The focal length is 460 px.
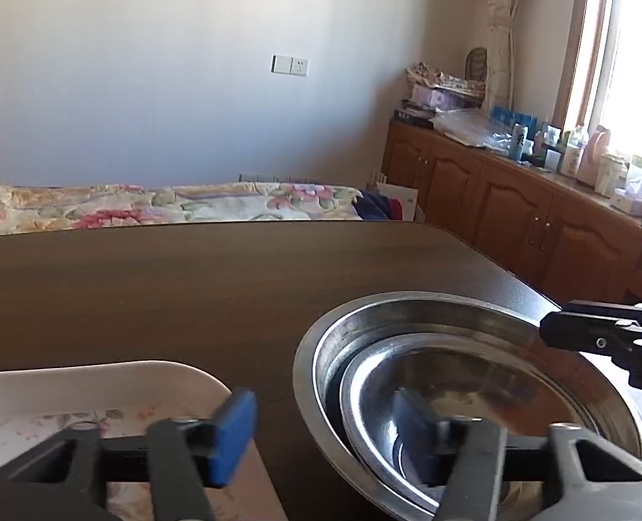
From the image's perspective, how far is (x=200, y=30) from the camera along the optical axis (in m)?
1.826

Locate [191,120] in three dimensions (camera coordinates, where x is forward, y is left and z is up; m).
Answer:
(1.996, 0.598, 0.658)

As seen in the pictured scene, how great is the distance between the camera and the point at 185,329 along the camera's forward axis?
29.3 centimetres

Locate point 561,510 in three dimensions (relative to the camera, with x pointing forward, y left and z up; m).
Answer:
(0.056, -0.038, -0.039)

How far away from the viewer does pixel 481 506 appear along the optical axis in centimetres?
6.1

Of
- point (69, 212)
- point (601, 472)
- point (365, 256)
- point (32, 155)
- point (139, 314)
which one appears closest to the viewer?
point (601, 472)

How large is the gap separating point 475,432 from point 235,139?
2160 mm

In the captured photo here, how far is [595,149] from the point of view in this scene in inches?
55.84

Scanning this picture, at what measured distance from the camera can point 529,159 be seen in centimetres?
168.1

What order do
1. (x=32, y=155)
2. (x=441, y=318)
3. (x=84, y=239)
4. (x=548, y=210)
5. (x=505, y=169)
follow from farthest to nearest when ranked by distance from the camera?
(x=32, y=155), (x=505, y=169), (x=548, y=210), (x=84, y=239), (x=441, y=318)

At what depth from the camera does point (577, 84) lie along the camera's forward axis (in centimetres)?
167.2

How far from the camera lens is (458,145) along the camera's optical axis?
185.1 centimetres

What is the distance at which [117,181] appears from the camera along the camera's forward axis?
77.78 inches

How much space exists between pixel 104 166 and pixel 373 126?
1362 mm

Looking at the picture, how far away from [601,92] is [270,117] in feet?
5.114

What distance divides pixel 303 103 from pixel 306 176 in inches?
15.08

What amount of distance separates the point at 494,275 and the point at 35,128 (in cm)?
203.5

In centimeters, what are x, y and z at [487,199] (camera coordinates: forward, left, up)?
(170.6, -65.3, 24.9)

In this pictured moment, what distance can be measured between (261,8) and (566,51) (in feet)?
4.560

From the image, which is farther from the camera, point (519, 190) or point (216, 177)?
point (216, 177)

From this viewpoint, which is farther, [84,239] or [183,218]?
[183,218]

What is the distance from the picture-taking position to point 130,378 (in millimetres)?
196

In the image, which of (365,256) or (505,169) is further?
(505,169)
